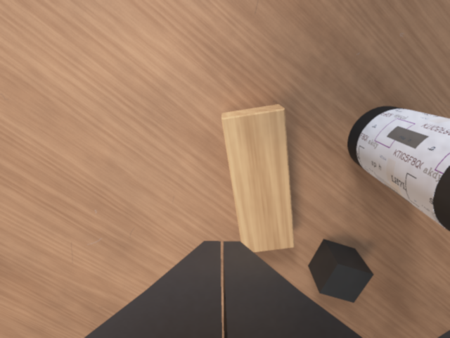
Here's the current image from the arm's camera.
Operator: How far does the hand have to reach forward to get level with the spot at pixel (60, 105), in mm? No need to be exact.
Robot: 109 mm
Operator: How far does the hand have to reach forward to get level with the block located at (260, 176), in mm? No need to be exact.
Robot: 84 mm
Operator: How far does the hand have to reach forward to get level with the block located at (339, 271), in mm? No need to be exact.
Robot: 74 mm
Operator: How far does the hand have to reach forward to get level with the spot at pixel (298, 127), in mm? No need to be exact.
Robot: 105 mm
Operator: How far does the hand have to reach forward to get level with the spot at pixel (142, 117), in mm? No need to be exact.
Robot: 107 mm
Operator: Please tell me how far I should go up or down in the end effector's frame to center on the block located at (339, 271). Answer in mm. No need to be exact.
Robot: down: 80 mm
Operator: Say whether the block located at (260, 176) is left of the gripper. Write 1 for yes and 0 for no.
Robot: 0
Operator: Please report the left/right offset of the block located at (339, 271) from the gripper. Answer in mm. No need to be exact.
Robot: right: 91 mm
